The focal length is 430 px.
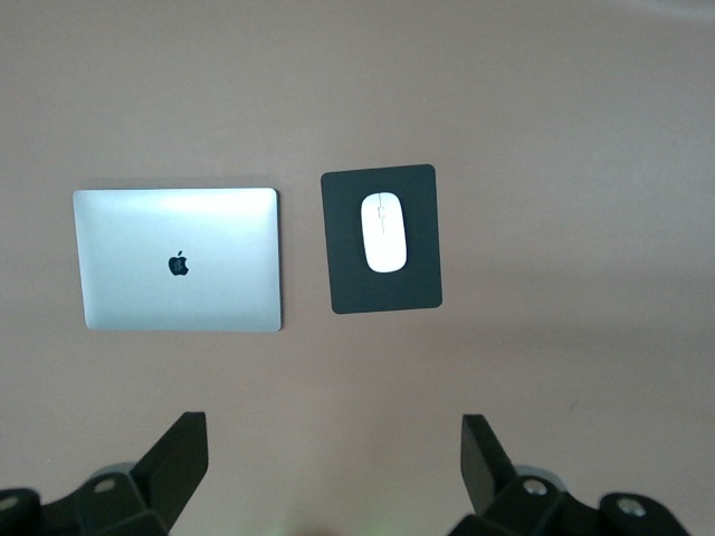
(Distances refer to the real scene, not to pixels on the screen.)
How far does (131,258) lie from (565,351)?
666mm

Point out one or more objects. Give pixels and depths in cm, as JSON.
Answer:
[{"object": "white mouse", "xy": [383, 232], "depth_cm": 60.5}, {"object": "closed silver laptop", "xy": [179, 260], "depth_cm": 64.1}]

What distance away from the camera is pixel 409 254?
0.636m

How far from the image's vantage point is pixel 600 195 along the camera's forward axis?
2.019ft

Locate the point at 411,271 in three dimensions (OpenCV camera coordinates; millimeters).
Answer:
(75, -1, 640)

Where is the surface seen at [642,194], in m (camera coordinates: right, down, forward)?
(0.403, -0.111, 0.613)

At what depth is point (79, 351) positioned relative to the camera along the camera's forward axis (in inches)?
26.51

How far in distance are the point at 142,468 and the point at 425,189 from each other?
556mm

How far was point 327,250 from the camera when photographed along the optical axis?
63.9 centimetres

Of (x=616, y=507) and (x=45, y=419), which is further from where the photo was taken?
(x=45, y=419)

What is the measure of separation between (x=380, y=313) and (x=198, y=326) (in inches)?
10.90

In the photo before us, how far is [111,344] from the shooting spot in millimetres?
670

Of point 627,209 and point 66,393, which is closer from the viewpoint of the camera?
point 627,209

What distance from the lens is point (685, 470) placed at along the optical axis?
66.9 centimetres

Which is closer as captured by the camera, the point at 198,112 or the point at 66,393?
the point at 198,112

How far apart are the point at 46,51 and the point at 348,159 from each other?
0.455m

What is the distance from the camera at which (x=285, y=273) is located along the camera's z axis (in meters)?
0.646

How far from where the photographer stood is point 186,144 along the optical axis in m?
0.624
